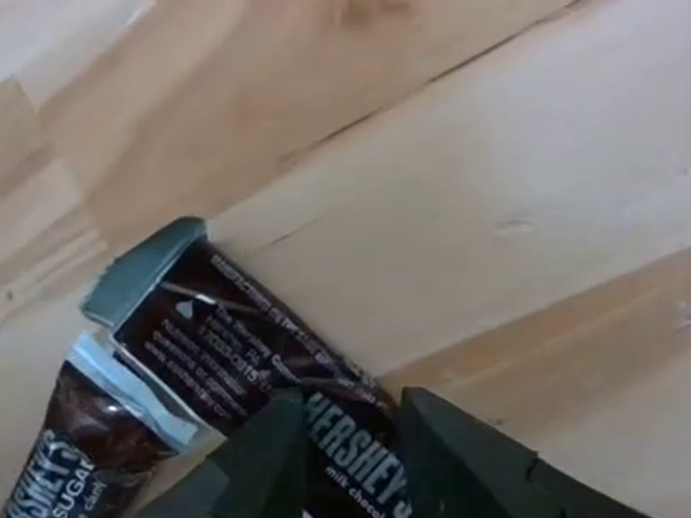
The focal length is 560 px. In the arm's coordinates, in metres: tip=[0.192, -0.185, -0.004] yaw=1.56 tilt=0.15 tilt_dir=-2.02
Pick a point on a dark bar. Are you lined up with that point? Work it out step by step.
Dark bar: pixel (266, 378)
Going straight down, the gripper lands at: (356, 411)
Gap right in the image ≈ -0.017 m
Gap up in the image ≈ 0.008 m
Image right, in the arm's axes = (cos(yaw), sin(yaw)) = (cos(1.56), sin(1.56)) = (0.011, 1.000)
Image up, in the arm's axes = (-sin(yaw), cos(yaw)) = (-1.000, 0.011)
Move = gap right × image right + gap up × image up = -0.017 × (0.011, 1.000) + 0.008 × (-1.000, 0.011) = (-0.008, -0.017) m
New position = tip + move = (0.192, -0.185) + (-0.008, -0.017) = (0.184, -0.202) m
Distance to move = √((-0.008)² + (-0.017)²) = 0.019 m
Lined up (within 0.02 m)? 0.019 < 0.02, so yes
